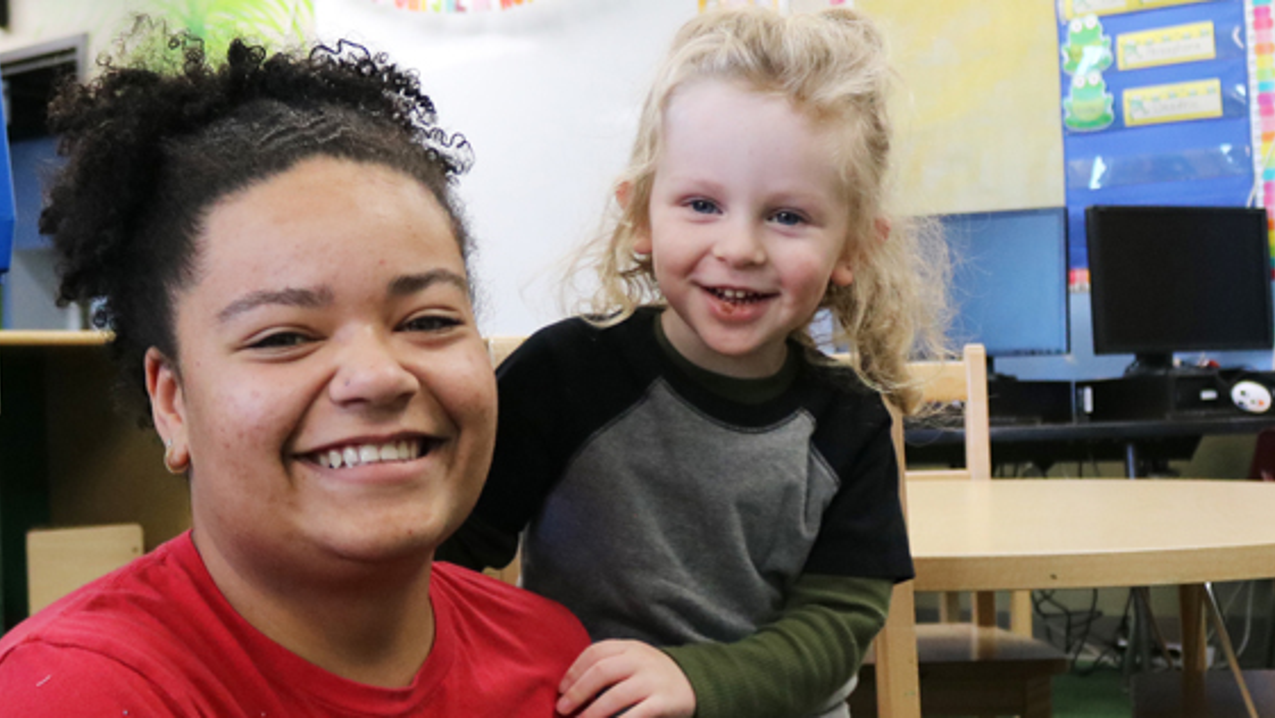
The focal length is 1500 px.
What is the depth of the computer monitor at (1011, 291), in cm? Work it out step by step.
Edge pixels: (1003, 211), (1003, 357)
Physical size ≈ 34.7 cm
Apparent size = 357 − 211 = 146 px
Depth = focal length × physical size / apparent size = 1500 × 34.7 / 146 = 356.5 cm
